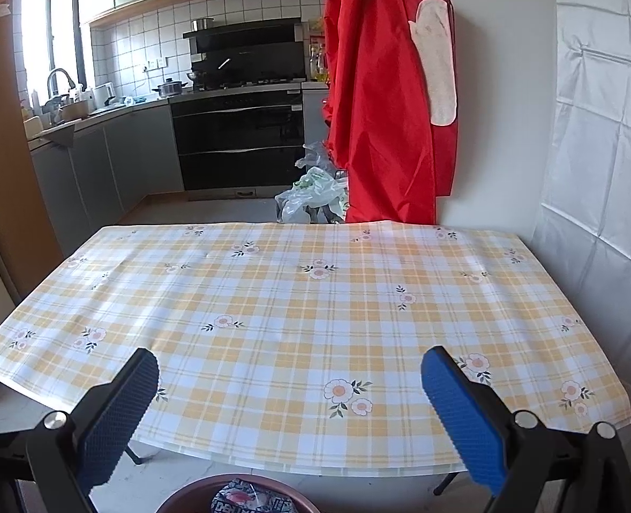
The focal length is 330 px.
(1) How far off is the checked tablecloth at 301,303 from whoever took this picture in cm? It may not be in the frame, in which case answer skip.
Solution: Around 56.5 cm
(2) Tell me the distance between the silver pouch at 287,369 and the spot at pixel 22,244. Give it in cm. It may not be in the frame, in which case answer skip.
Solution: skip
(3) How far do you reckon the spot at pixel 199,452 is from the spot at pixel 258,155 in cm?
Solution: Around 203.9 cm
